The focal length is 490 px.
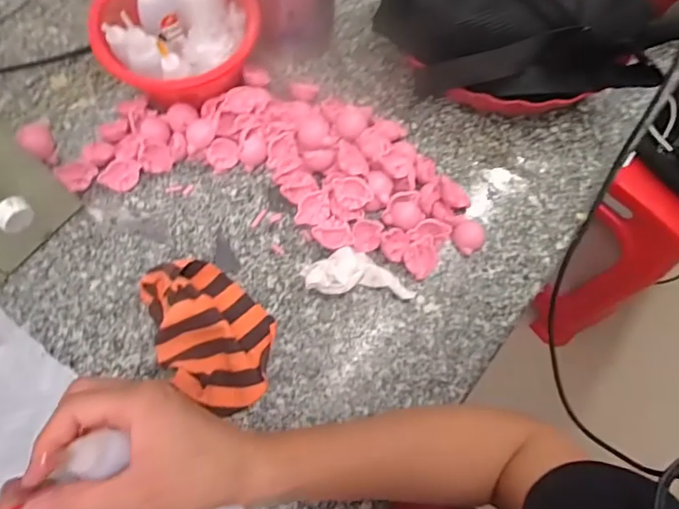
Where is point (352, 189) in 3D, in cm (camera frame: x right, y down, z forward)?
(1.2, -5.9, 44.3)

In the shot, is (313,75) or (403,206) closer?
(403,206)

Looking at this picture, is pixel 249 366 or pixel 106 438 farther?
pixel 249 366

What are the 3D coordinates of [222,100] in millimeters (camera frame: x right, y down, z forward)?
(-113, -149, 465)

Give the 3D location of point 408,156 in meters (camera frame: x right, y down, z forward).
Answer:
(0.064, -0.093, 0.461)

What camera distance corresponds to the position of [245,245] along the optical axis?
1.469 feet

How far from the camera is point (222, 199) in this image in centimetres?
45.9

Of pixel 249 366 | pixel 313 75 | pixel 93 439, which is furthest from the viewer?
pixel 313 75

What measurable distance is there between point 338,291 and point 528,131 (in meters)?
0.266

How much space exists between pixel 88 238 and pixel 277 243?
0.172 meters

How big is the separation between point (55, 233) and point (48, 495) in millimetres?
259

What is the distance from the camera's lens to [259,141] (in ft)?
1.501

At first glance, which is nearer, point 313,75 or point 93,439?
point 93,439

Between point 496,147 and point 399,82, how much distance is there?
4.77 inches

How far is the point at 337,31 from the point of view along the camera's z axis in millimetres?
533

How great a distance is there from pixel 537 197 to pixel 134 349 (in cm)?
39.4

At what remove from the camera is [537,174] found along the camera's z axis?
491 mm

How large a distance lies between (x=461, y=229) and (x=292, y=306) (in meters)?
0.169

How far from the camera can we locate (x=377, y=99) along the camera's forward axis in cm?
50.5

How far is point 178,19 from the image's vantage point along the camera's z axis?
1.540ft

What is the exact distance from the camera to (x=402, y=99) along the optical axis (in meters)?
0.506

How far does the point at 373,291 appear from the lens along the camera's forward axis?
1.452ft

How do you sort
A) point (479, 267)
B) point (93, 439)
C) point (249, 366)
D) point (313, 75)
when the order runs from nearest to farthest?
point (93, 439), point (249, 366), point (479, 267), point (313, 75)
